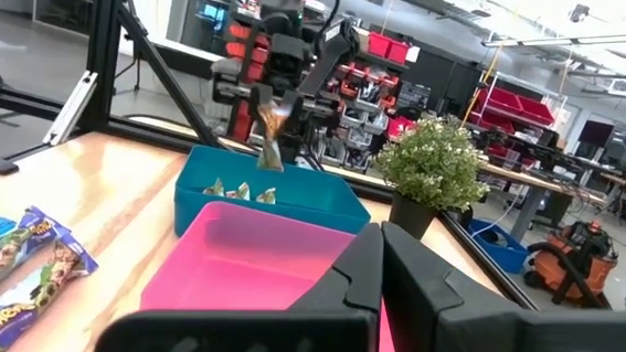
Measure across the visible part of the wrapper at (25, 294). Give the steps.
True size ≈ 3.1 cm
Edge pixels: (16, 284), (42, 313)
Size in pixels = √((42 - 16)² + (313 - 284)²) = 39 px
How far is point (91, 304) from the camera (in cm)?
30.1
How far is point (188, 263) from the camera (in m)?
0.349
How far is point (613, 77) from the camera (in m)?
4.435
